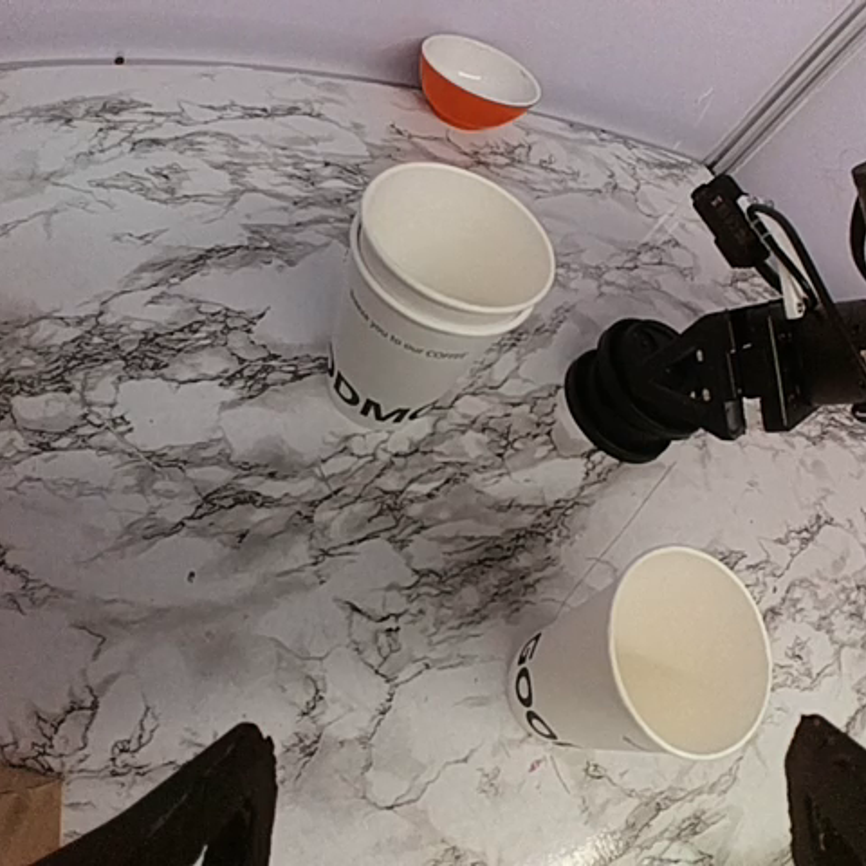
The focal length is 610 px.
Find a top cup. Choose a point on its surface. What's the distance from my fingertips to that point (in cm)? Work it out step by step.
Where the fingertips would meet: pixel (529, 761), depth: about 9.3 cm
Top cup: pixel (453, 244), depth: about 27.9 cm
Ahead = object depth - fingertip depth = 27.9 - 9.3 = 18.6 cm
Right of the fingertips: about -3.4 cm
Down from the fingertips: about -14.8 cm
Distance = sqrt(ahead^2 + right^2 + down^2) = sqrt(18.6^2 + (-3.4)^2 + (-14.8)^2) = 24.0 cm
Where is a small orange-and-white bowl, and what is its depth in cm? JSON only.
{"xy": [479, 103], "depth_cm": 46.3}
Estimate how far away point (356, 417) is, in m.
0.325
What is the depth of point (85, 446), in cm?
24.4
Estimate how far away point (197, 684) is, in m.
0.225
